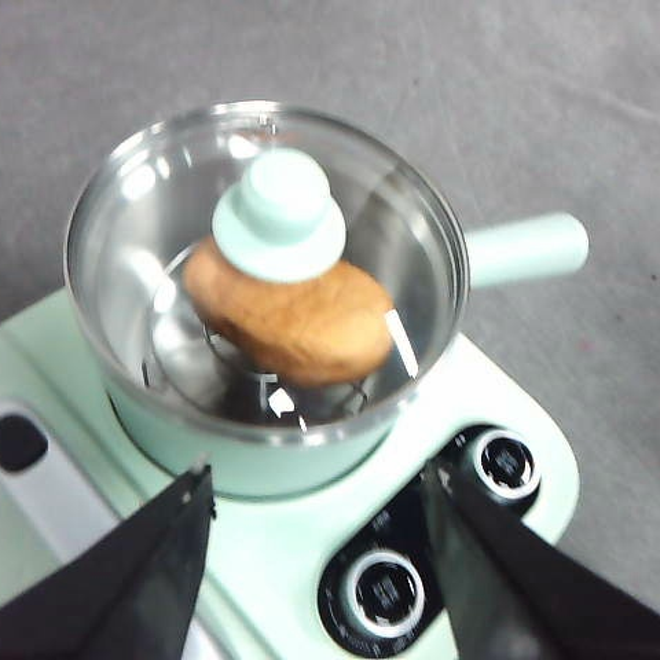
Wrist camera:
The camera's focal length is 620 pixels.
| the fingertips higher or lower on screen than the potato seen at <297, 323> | lower |
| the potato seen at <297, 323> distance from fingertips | 11.1 cm |
